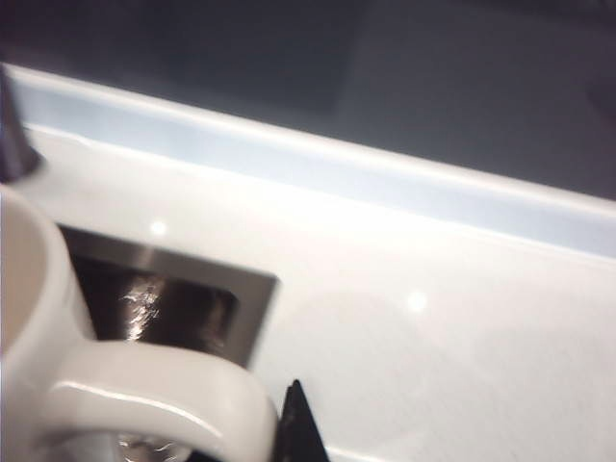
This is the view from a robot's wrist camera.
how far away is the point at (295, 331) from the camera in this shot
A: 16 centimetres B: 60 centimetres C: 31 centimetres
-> C: 31 centimetres
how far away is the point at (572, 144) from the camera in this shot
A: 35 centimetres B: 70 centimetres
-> A: 35 centimetres
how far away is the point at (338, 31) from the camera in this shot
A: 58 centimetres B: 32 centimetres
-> B: 32 centimetres
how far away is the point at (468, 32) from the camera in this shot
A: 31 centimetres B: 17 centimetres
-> A: 31 centimetres
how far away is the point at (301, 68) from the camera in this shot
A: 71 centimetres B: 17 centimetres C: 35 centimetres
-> C: 35 centimetres
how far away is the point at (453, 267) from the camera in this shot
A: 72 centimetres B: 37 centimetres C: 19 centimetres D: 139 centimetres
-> B: 37 centimetres
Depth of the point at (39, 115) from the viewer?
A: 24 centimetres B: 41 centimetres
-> B: 41 centimetres
